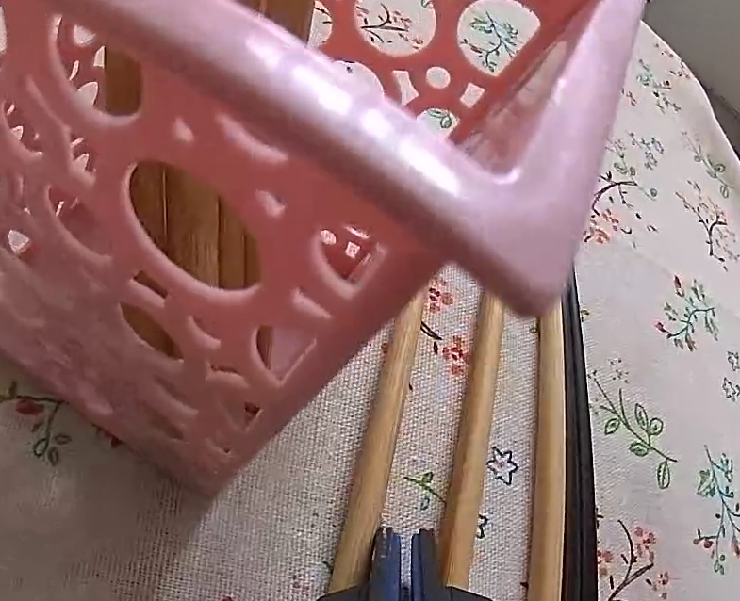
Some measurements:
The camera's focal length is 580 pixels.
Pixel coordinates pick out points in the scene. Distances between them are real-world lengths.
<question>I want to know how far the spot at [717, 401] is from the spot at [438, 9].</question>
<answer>Around 18.6 cm, point to point.</answer>
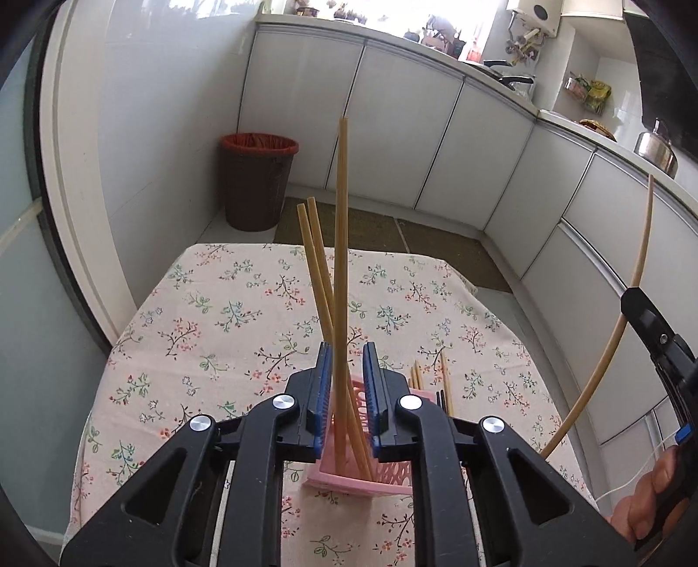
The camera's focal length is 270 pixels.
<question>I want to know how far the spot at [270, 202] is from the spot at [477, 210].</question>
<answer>Around 93.6 cm, point to point.</answer>
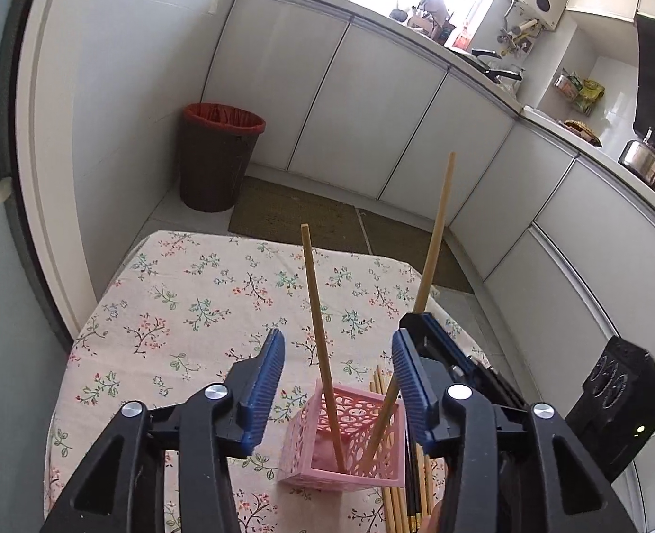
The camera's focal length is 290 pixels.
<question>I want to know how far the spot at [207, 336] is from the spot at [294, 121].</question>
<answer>Around 88.9 cm, point to point.</answer>
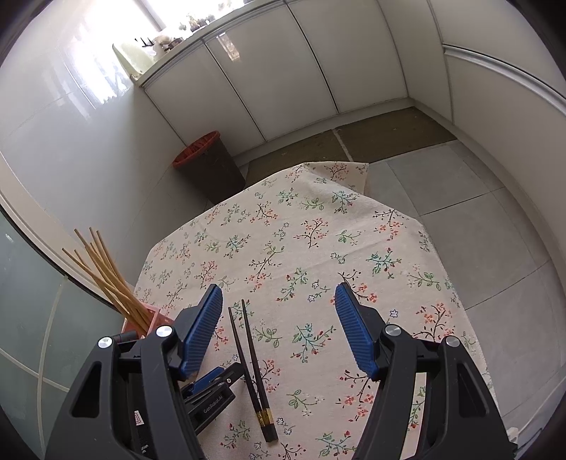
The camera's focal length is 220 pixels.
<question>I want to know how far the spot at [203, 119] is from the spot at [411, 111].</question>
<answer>Around 107.7 cm, point to point.</answer>
